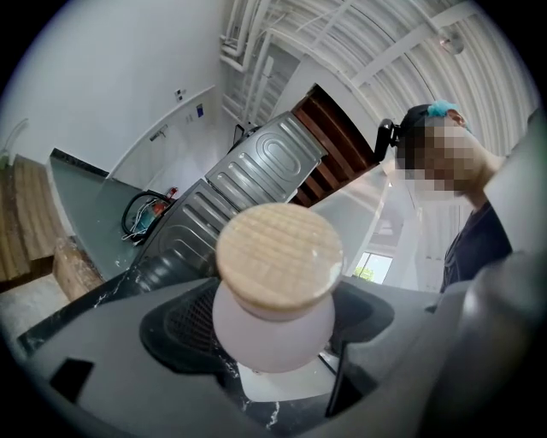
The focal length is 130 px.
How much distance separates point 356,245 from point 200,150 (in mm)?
3494

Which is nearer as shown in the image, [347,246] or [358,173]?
[347,246]

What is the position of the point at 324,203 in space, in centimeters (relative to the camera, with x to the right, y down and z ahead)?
(91.0, -23.9, 216.2)

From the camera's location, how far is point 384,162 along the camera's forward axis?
1180 millimetres

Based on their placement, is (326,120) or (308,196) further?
(308,196)

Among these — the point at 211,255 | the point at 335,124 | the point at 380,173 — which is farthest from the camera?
the point at 380,173

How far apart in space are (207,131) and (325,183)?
103.26 inches

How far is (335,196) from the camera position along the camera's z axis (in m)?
2.011

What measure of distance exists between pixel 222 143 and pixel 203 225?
3479mm

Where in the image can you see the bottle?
(276, 294)

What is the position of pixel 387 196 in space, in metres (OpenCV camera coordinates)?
(1.574, -0.280, 1.407)

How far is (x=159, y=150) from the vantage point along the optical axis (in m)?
1.557

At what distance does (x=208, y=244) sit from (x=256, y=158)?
59.3cm

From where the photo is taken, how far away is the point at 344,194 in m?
1.830

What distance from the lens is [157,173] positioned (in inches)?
74.14

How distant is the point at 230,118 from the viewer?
231.2 cm

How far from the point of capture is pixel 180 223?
627 millimetres

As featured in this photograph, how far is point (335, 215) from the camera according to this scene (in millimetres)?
1696
